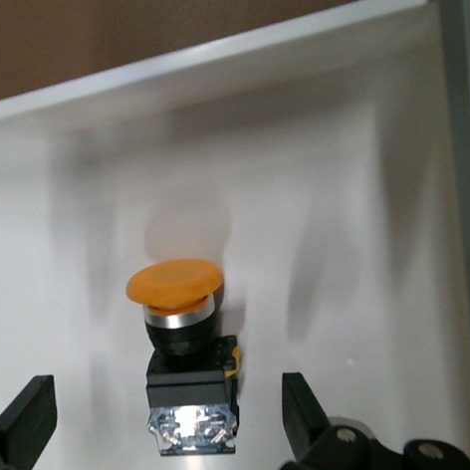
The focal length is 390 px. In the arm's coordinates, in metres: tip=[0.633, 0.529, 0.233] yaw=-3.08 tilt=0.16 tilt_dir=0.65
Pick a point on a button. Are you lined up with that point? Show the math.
Button: at (175, 328)
Going straight down, the gripper lands at: (168, 380)
Error right in the picture ≈ 0.006 m
Error up in the picture ≈ 0.029 m
Picture right, in the arm's axes = (cos(yaw), sin(yaw)) = (cos(-3.08), sin(-3.08)) = (-0.998, -0.062)
Picture up, in the arm's axes = (-sin(yaw), cos(yaw)) = (0.062, -0.998)
Move = error right × picture right + error up × picture up = 0.006 × (-0.998, -0.062) + 0.029 × (0.062, -0.998) = (-0.004, -0.029) m
Goal = tip + move = (0.633, 0.529) + (-0.004, -0.029) = (0.629, 0.500) m
Distance to move = √((-0.004)² + (-0.029)²) = 0.029 m
Lined up (within 0.02 m)? 0.029 ≥ 0.02, so no
